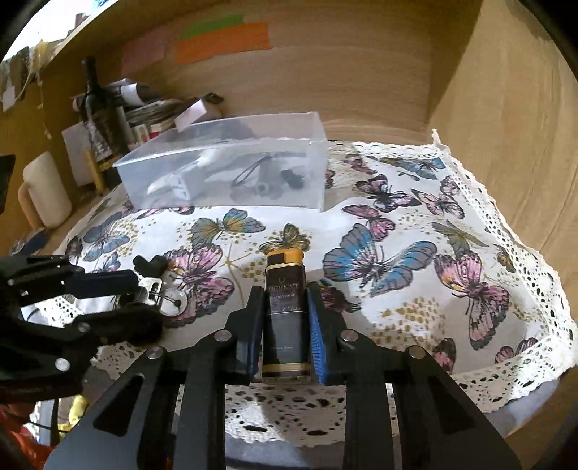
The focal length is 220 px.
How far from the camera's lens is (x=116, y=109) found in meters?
0.28

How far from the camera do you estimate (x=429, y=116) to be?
0.32 m

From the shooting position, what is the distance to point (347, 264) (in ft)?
0.57

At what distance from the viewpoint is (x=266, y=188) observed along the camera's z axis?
0.736ft

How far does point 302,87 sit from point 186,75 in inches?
10.06

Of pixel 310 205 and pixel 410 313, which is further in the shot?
pixel 310 205

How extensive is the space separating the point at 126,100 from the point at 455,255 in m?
0.55

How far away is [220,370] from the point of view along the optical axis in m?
0.06

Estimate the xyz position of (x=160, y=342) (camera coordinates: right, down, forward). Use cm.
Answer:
(-8.7, 7.2, 12.7)

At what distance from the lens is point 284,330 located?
0.10m

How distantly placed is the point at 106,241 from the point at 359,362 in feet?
0.96

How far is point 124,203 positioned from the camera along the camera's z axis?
0.904ft

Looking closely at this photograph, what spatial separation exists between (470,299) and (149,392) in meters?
0.20

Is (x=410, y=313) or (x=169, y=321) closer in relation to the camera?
(x=410, y=313)

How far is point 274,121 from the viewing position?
1.044ft

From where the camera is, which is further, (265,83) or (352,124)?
(352,124)

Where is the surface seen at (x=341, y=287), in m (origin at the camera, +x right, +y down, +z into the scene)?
(0.042, 0.035, 0.156)
